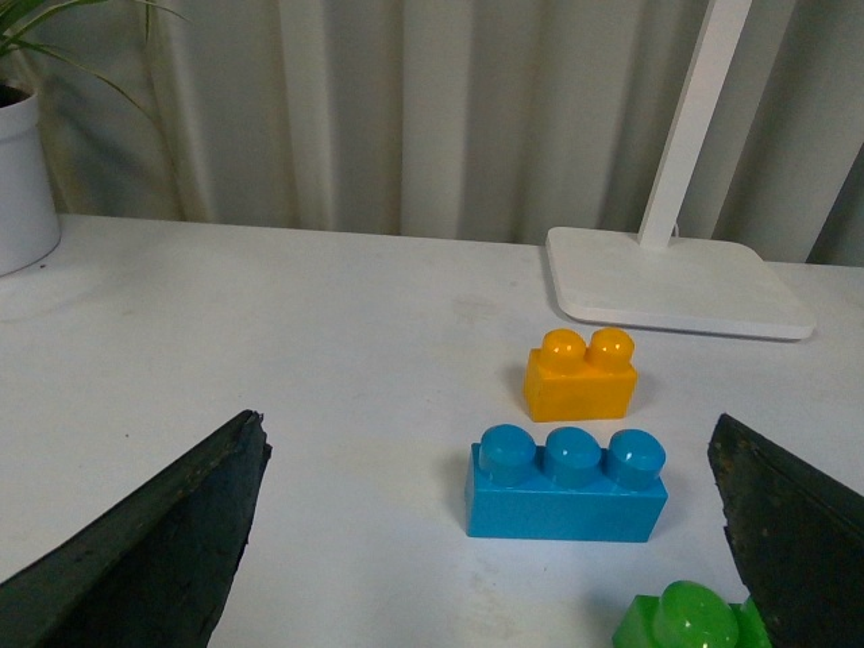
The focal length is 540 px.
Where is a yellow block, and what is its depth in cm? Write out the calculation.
Location: (582, 374)
Endpoints: (525, 375), (637, 375)
Apparent span = 637 - 525 = 112 px
Real span ≈ 7.1 cm
Distance from the camera = focal length × real span / apparent span = 540 × 7.1 / 112 = 34.2 cm
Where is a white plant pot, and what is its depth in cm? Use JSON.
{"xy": [22, 174], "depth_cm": 46.3}
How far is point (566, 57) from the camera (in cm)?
54.2
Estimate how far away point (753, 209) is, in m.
0.634
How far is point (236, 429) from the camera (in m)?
0.089
